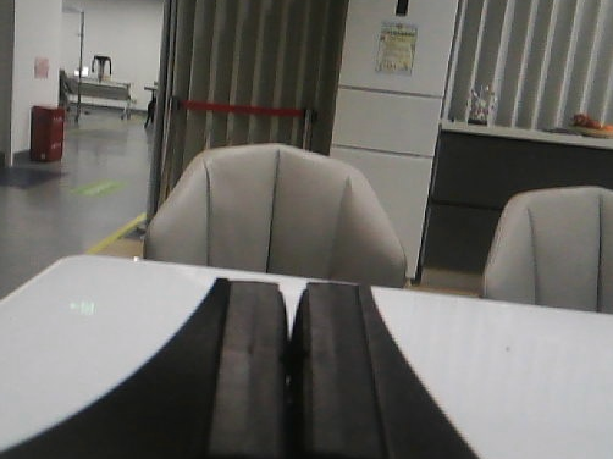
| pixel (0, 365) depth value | 22.9 inches |
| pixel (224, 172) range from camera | 46.7 inches |
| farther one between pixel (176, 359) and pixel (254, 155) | pixel (254, 155) |
